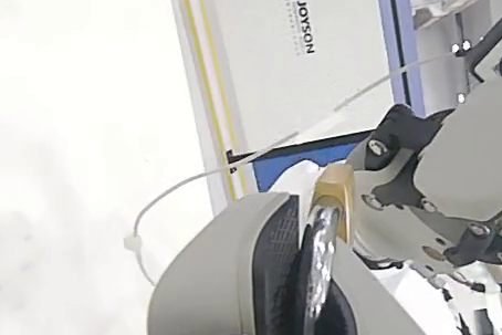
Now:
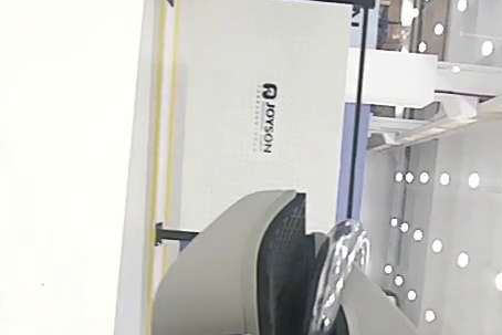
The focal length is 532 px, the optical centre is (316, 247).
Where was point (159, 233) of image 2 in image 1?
[230, 160]
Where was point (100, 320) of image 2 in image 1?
[190, 199]
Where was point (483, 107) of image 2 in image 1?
out of view
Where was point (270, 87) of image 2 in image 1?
out of view
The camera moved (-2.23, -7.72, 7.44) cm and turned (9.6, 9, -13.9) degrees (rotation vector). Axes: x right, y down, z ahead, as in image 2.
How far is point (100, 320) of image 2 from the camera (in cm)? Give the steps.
Same point in image 1: (190, 199)
Lens distortion: small
Without the rotation = (190, 199) rotated by (-9.6, -9, 13.9) degrees = (105, 247)
Parallax in y = 247 - 320 = -73 px
Pixels from centre = 247 - 247 = 0 px
Depth = (focal length * move down - pixels from centre * move ahead) / parallax = (532 * (-7.72) - 0 * 7.44) / (-73) = (-4107.04 - 0) / (-73) = -4107.04 / (-73) = 56.3 cm
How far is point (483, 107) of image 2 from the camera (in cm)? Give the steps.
Same point in image 1: out of view, so can't triangulate
Depth by eye ~ 815.6 cm
